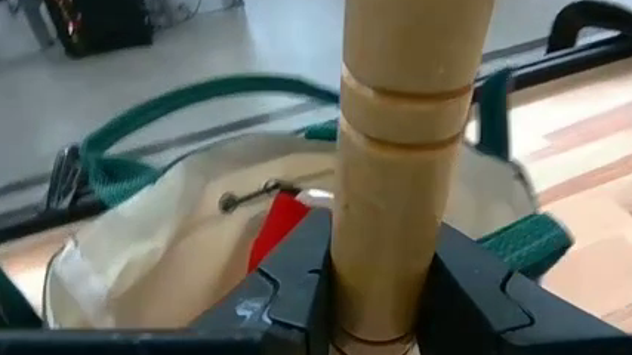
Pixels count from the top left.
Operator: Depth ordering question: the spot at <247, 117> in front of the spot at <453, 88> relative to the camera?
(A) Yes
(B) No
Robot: (B) No
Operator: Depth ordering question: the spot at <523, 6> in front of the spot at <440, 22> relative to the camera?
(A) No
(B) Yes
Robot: (A) No
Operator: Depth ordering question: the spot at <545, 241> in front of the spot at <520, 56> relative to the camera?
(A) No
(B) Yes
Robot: (B) Yes
